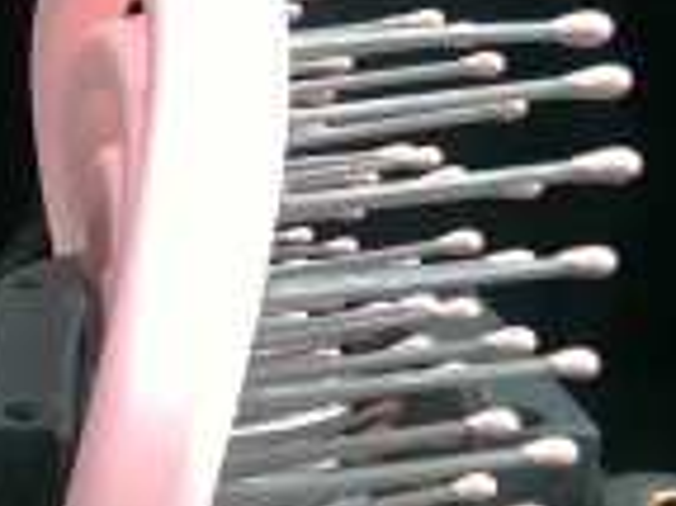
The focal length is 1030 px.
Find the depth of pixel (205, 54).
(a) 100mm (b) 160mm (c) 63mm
c
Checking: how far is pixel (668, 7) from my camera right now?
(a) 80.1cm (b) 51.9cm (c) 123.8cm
c
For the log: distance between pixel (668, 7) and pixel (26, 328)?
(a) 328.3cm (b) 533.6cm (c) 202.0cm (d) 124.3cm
d
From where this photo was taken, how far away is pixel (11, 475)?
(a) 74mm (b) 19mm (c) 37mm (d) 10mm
a
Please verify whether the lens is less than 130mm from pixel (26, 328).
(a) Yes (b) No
a
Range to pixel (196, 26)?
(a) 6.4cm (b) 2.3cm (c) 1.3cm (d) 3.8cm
a
